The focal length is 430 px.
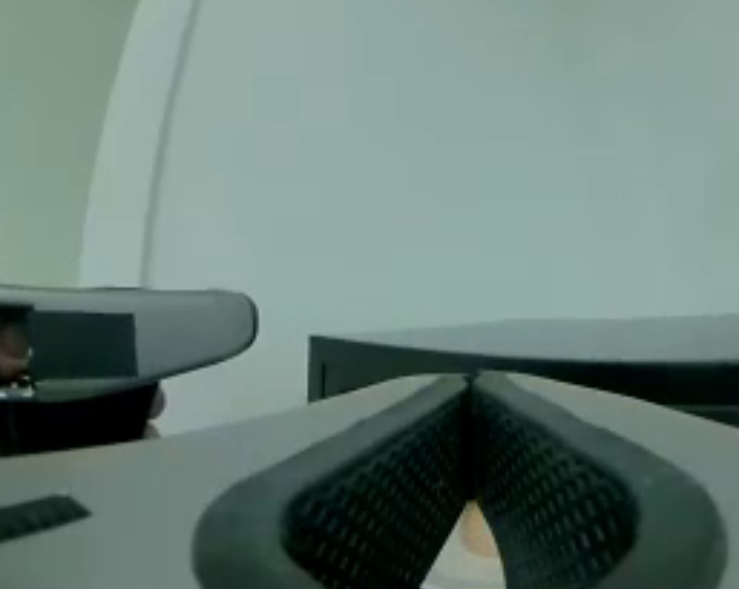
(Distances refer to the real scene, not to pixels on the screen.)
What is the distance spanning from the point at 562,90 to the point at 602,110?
0.122 metres

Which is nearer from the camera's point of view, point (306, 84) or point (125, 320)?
point (125, 320)

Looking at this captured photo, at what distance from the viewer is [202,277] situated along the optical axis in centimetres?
71.8

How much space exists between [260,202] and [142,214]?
7.47 inches

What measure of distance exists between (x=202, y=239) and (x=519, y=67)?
789 millimetres

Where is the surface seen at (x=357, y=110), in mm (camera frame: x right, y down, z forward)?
(-32, -344, 788)

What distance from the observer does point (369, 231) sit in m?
0.795

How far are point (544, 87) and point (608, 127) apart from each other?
0.190m

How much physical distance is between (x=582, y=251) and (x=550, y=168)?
0.213 meters

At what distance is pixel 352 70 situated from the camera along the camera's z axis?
784 mm

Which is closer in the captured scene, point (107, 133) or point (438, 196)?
point (107, 133)

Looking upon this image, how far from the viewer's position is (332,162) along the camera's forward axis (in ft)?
2.547

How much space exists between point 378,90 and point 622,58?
620mm

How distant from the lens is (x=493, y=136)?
87.1cm

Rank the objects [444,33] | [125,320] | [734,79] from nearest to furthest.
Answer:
[125,320], [734,79], [444,33]

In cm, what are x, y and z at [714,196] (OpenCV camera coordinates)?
(68.6, -16.0, 68.5)

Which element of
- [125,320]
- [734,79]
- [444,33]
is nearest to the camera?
[125,320]

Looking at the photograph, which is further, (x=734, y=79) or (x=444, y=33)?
(x=444, y=33)

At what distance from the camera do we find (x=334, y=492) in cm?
8.3

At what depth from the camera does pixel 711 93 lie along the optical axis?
2.115ft

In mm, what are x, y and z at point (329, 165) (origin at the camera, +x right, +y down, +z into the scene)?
(-78, -228, 774)

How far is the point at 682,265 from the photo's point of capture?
2.536 ft

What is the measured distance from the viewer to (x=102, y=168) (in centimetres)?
66.1
